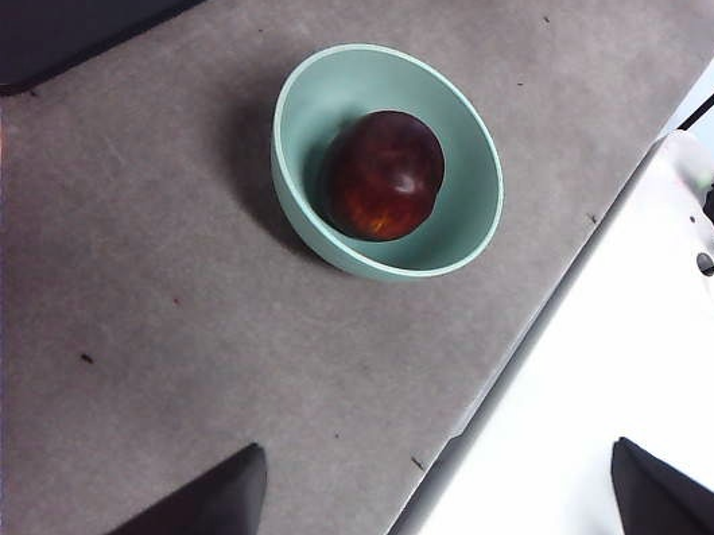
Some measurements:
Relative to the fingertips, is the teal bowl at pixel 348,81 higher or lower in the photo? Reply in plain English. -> In the photo, the teal bowl at pixel 348,81 appears higher than the fingertips.
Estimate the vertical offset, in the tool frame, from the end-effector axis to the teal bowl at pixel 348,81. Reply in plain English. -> Seen from the wrist camera, the teal bowl at pixel 348,81 sits off the gripper axis vertically, at 7.1 cm up.
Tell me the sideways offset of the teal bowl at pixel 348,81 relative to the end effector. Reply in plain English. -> Laterally, the teal bowl at pixel 348,81 lies away from the gripper tips by 4.9 cm to the left.
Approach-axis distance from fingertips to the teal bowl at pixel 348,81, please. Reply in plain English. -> In the pointing direction, the distance still to close between the jaws and the teal bowl at pixel 348,81 is 23.2 cm.
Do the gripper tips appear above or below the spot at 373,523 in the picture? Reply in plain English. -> The gripper tips appear above the spot at 373,523 in the picture.
